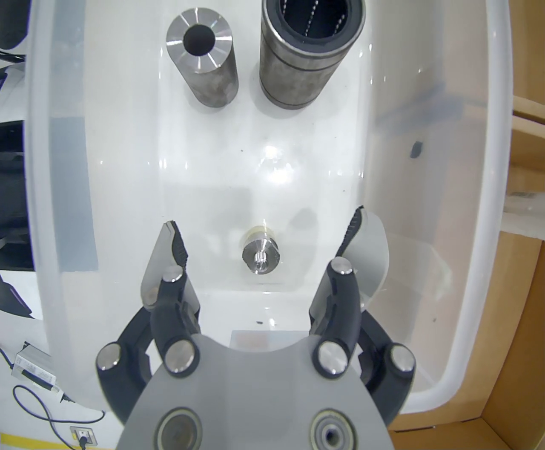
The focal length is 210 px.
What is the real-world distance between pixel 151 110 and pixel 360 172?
180 millimetres

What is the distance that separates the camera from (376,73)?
0.521 feet

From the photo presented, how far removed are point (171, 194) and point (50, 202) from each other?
0.10m

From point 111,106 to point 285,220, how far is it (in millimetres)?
149

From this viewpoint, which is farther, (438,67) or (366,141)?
(366,141)

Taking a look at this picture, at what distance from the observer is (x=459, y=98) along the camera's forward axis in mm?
91

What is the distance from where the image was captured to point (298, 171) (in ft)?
0.57

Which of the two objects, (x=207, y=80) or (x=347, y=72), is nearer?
(x=207, y=80)

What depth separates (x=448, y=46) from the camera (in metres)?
0.09

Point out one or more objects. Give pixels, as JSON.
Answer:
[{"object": "clear bin", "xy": [489, 170]}]

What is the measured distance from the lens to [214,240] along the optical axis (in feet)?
0.59

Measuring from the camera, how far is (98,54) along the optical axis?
114mm

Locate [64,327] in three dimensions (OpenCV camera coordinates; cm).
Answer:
(-9.1, 4.9, 8.4)

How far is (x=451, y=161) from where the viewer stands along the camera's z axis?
9.7 cm

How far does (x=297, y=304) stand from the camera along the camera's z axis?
0.630 ft

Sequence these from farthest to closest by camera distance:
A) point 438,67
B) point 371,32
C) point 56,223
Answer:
point 371,32 > point 438,67 > point 56,223

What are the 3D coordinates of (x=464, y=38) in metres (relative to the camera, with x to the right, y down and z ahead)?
(0.095, -0.085, 0.085)

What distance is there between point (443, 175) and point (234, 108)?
0.494 ft
